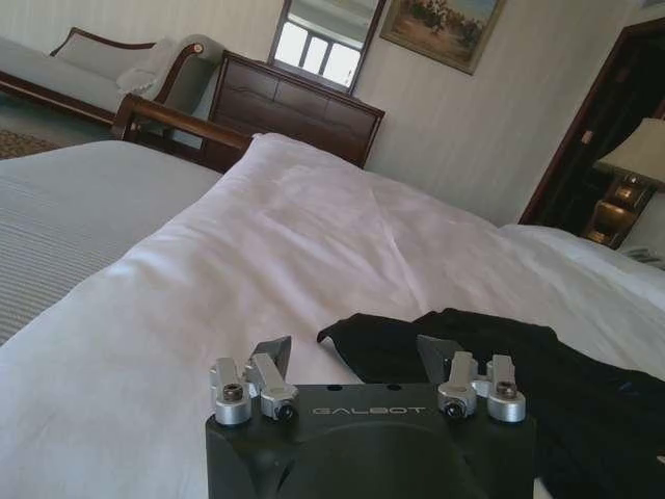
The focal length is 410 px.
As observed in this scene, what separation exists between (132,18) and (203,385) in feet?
11.718

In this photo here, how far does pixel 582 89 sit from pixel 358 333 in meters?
3.807

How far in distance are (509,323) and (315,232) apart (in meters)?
0.274

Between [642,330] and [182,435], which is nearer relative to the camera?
[182,435]

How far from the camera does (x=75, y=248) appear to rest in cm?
65.4

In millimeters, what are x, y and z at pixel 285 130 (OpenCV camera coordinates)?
(-346, -869, 2856)

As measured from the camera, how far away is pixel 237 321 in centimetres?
30.6

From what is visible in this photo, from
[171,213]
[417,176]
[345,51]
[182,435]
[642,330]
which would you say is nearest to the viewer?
[182,435]

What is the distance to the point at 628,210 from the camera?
226.1cm

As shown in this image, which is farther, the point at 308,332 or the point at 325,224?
the point at 325,224

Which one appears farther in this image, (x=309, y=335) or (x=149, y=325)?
(x=309, y=335)

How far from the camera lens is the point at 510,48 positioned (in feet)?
10.340

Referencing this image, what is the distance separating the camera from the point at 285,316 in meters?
0.342

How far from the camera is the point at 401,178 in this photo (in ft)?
11.394

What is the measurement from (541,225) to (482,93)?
1.212 metres

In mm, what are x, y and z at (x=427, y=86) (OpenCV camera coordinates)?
(729, -1328, 3224)

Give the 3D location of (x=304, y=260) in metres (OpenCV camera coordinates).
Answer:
(-0.034, 0.006, 0.472)

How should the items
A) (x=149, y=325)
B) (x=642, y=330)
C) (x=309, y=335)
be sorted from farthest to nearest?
1. (x=642, y=330)
2. (x=309, y=335)
3. (x=149, y=325)

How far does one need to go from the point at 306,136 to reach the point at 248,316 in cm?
269.9

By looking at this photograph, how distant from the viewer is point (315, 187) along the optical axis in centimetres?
85.2

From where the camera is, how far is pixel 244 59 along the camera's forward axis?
2684mm

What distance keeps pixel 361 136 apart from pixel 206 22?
1.443 meters

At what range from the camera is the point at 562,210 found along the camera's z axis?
3431 millimetres
